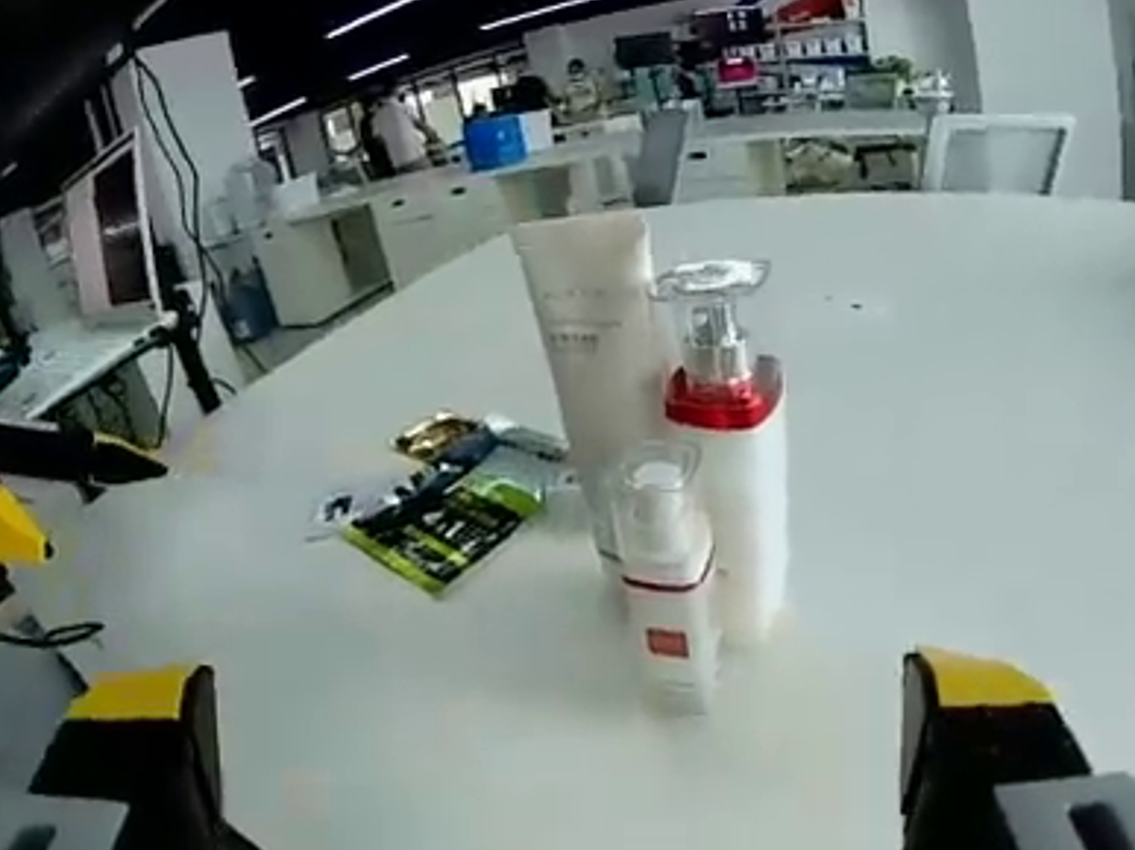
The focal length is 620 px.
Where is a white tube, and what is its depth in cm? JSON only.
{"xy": [585, 265], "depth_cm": 22.2}
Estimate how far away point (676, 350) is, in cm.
21.6
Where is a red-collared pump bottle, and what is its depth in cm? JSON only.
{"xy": [722, 388], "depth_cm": 20.3}
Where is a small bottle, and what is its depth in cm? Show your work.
Position in the image: (664, 534)
Opposite edges: (621, 582), (712, 574)
Span in the image = √((712 − 621)² + (582 − 574)²) = 91 px
Real span ≈ 3.0 cm
Depth = focal length × real span / span in the image = 620 × 3.0 / 91 = 20.4 cm
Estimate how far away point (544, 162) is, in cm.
268.6
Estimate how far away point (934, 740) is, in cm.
6.7
